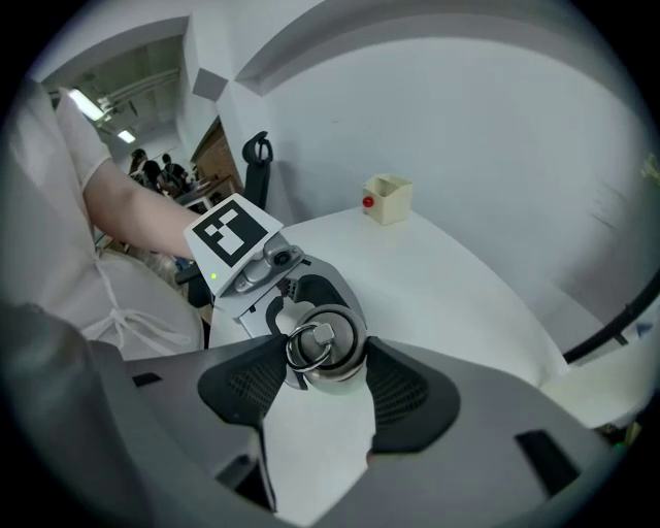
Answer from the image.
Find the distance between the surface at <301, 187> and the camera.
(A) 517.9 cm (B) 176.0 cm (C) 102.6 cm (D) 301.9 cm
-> (C) 102.6 cm
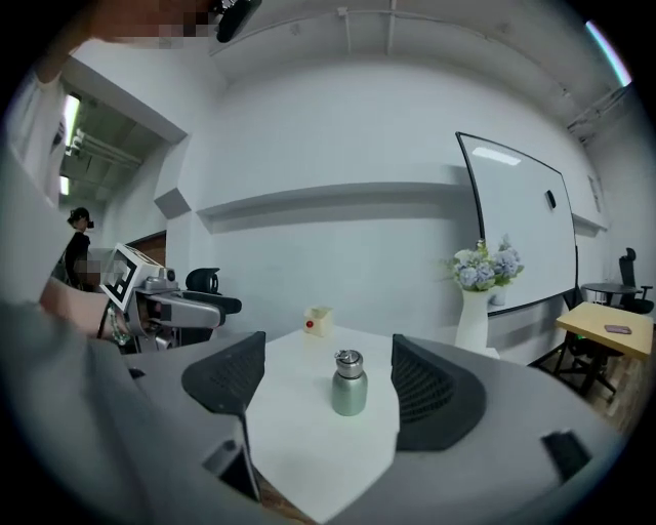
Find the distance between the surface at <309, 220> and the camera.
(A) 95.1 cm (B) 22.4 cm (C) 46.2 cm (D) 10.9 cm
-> (A) 95.1 cm
